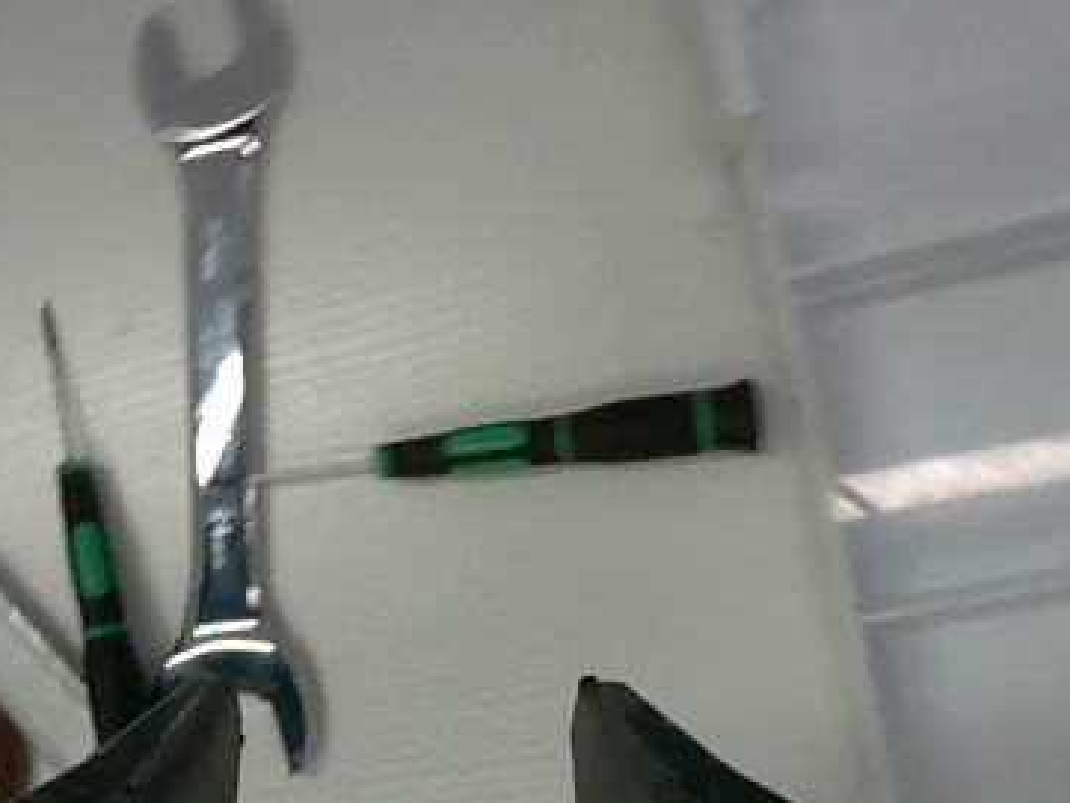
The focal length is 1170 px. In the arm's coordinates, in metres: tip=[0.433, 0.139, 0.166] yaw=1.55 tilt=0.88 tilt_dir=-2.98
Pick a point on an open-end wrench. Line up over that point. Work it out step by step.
Open-end wrench: at (220, 368)
Going straight down, the gripper lands at: (544, 620)
Offset right in the picture ≈ -0.088 m
Offset up in the picture ≈ 0.069 m
Picture right, in the arm's axes = (cos(yaw), sin(yaw)) = (cos(1.55), sin(1.55)) = (0.021, 1.000)
Picture up, in the arm's axes = (-sin(yaw), cos(yaw)) = (-1.000, 0.021)
Move = offset right · picture right + offset up · picture up = -0.088 · (0.021, 1.000) + 0.069 · (-1.000, 0.021) = (-0.071, -0.087) m
Goal = tip + move = (0.433, 0.139) + (-0.071, -0.087) = (0.362, 0.052) m
Length of the move = √((-0.071)² + (-0.087)²) = 0.112 m
Lined up before moving (within 0.02 m)? 0.112 ≥ 0.02, so no
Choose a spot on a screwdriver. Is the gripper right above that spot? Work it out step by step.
Screwdriver: at (576, 442)
Going straight down, the gripper lands at: (544, 620)
Offset right in the picture ≈ 0.010 m
Offset up in the picture ≈ 0.045 m
Picture right, in the arm's axes = (cos(yaw), sin(yaw)) = (cos(1.55), sin(1.55)) = (0.021, 1.000)
Picture up, in the arm's axes = (-sin(yaw), cos(yaw)) = (-1.000, 0.021)
Move = offset right · picture right + offset up · picture up = 0.010 · (0.021, 1.000) + 0.045 · (-1.000, 0.021) = (-0.045, 0.011) m
Goal = tip + move = (0.433, 0.139) + (-0.045, 0.011) = (0.388, 0.150) m
Length of the move = √((-0.045)² + 0.011²) = 0.046 m
Lined up (within 0.02 m)? 0.046 ≥ 0.02, so no
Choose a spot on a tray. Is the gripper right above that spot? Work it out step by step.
Tray: at (1035, 280)
Going straight down, the gripper lands at: (544, 620)
Offset right in the picture ≈ 0.119 m
Offset up in the picture ≈ 0.082 m
Picture right, in the arm's axes = (cos(yaw), sin(yaw)) = (cos(1.55), sin(1.55)) = (0.021, 1.000)
Picture up, in the arm's axes = (-sin(yaw), cos(yaw)) = (-1.000, 0.021)
Move = offset right · picture right + offset up · picture up = 0.119 · (0.021, 1.000) + 0.082 · (-1.000, 0.021) = (-0.080, 0.121) m
Goal = tip + move = (0.433, 0.139) + (-0.080, 0.121) = (0.353, 0.260) m
Length of the move = √((-0.080)² + 0.121²) = 0.145 m
Lined up (within 0.02 m)? 0.145 ≥ 0.02, so no
